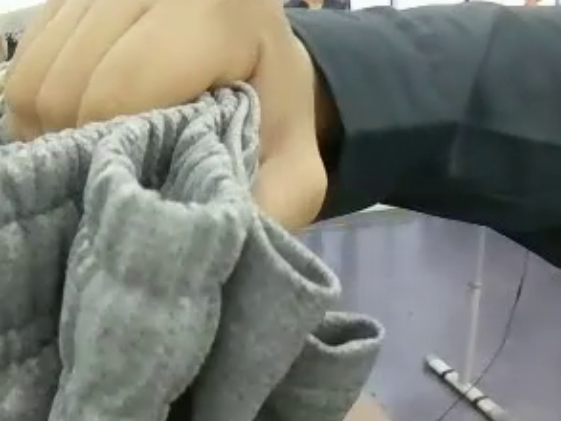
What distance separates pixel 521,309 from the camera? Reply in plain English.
Along the camera's viewing axis, pixel 521,309 is 319.4 centimetres out.
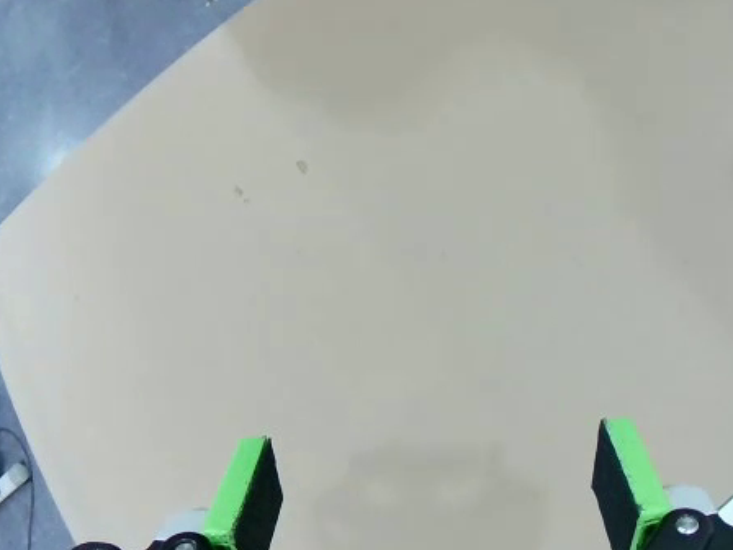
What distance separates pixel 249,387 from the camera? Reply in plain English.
Along the camera's viewing axis, pixel 249,387 is 44.7 centimetres out.
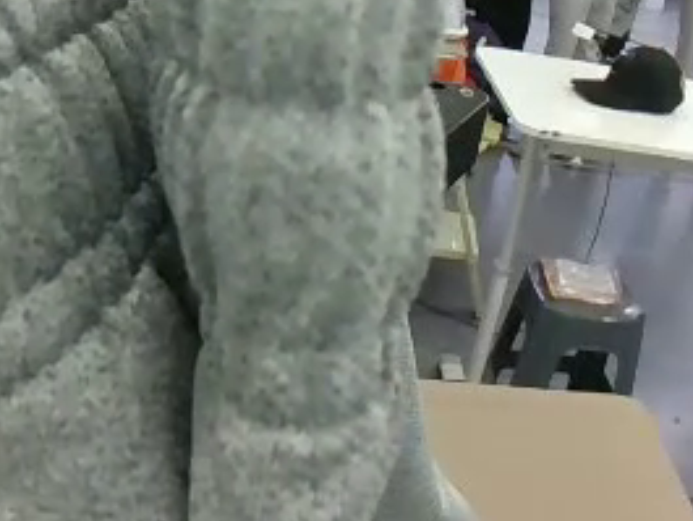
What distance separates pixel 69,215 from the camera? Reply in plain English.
Along the camera's viewing axis, pixel 69,215 is 7.6 centimetres out.
